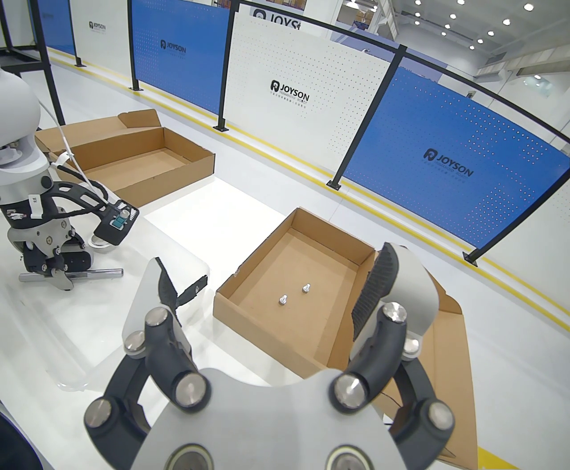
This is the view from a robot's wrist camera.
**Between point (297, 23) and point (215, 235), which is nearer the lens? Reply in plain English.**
Point (215, 235), I think.

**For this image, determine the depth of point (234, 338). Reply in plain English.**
It's 0.34 m away.

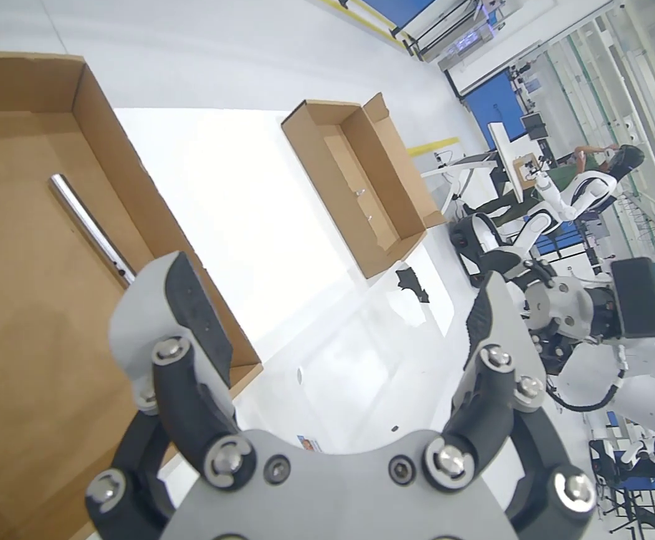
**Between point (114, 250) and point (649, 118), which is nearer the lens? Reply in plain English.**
Point (114, 250), I think.

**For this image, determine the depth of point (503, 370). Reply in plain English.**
It's 0.08 m away.

